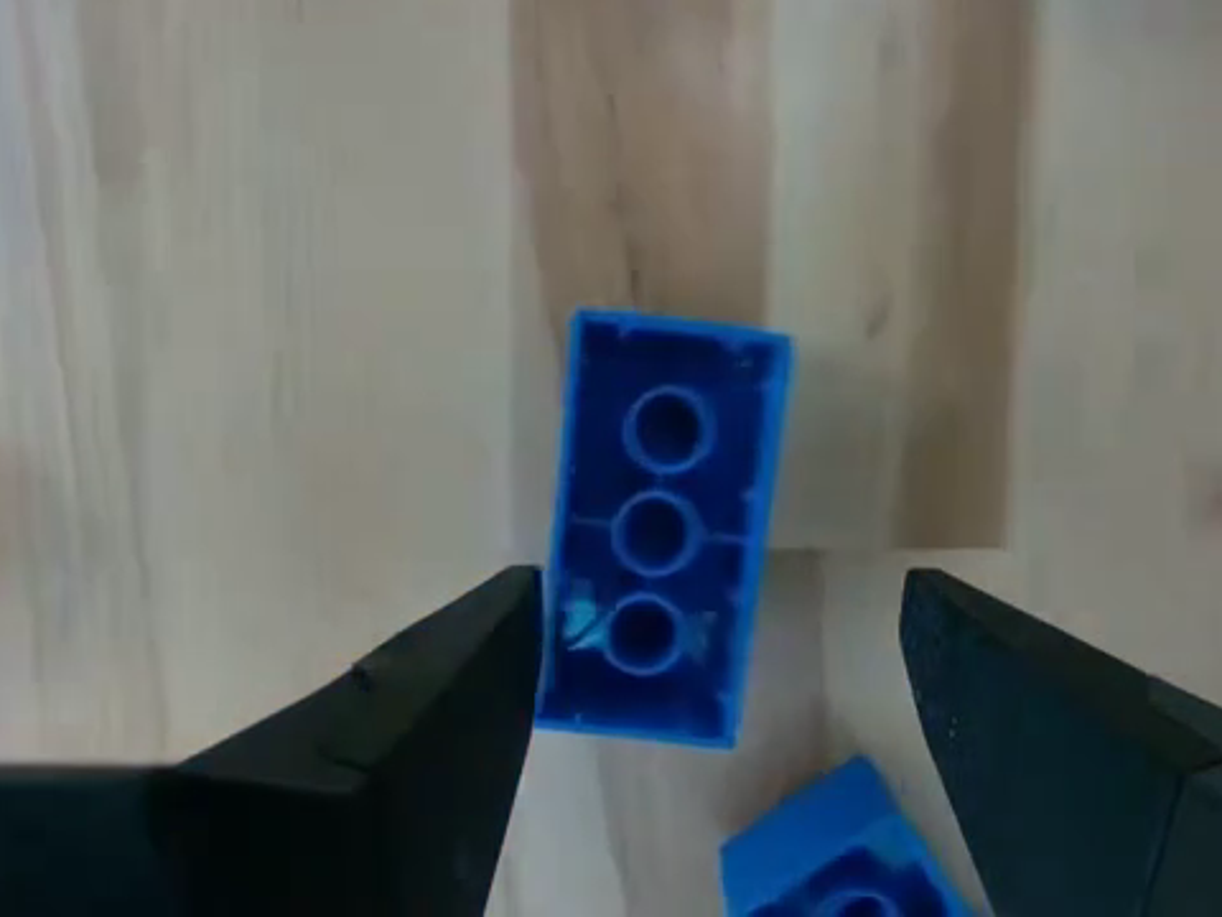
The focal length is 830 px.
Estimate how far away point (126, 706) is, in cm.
14.9
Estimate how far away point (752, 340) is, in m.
0.117
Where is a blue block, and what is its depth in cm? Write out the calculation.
Pixel: (658, 520)
Edges: (635, 737), (684, 320)
Apparent span = sqrt((684 - 635)**2 + (737 - 320)**2) = 420 px
Real span ~ 6.1 cm
Depth = focal length * real span / apparent span = 830 * 6.1 / 420 = 12.1 cm
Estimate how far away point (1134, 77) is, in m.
0.138
